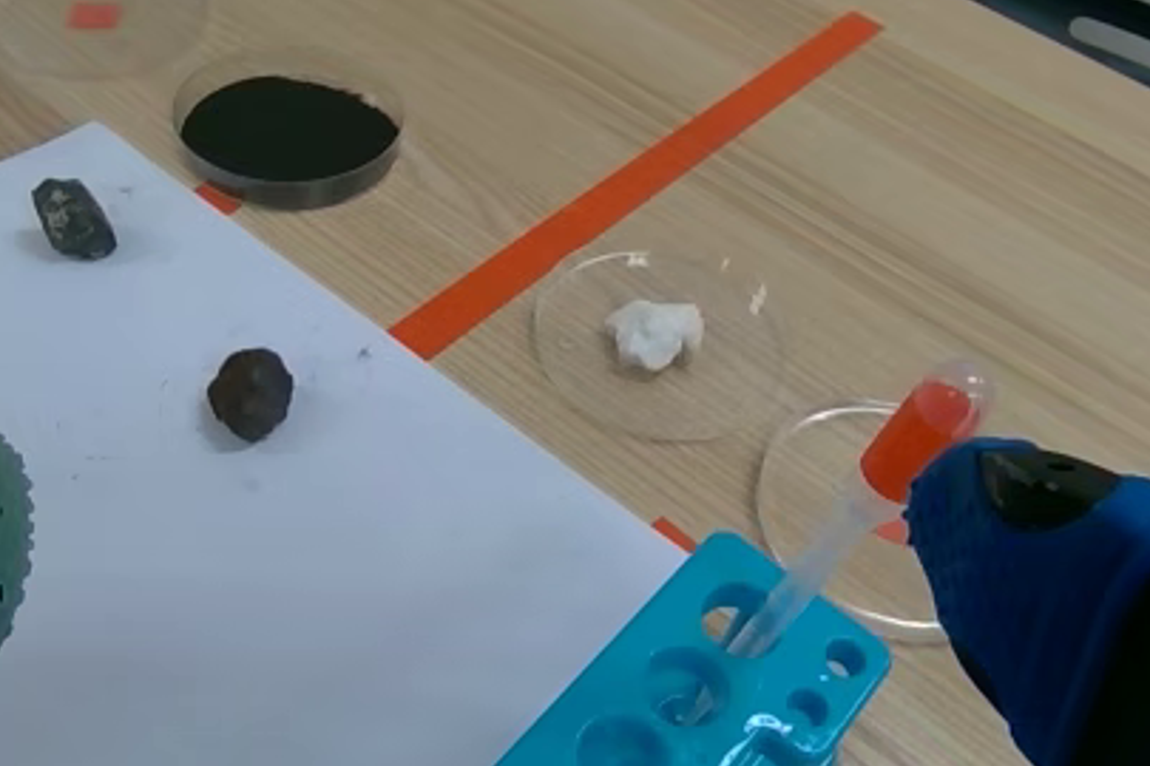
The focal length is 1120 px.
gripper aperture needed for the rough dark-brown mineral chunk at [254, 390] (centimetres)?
2.6
